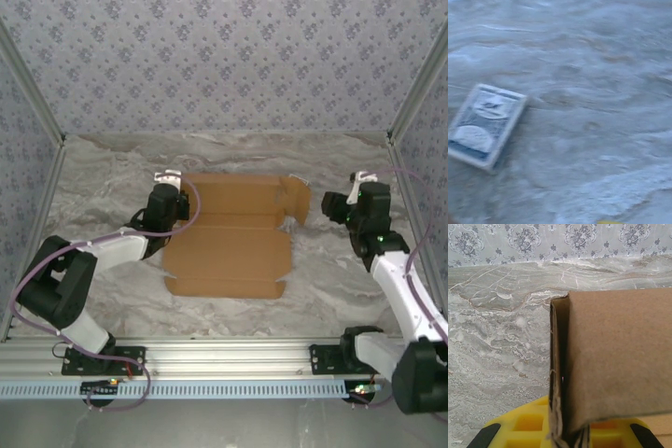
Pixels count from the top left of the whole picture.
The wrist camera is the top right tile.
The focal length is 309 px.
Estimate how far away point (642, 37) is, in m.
0.354
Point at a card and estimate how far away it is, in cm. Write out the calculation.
Pixel: (484, 126)
Endpoints: (463, 161), (501, 88)
Span in pixels = sqrt((501 - 463)**2 + (161 - 88)**2) = 82 px
True span ~ 9.0 cm
Distance = focal length * true span / span in pixels = 309 * 9.0 / 82 = 33.9 cm
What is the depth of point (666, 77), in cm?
32.0
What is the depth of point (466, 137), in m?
0.320
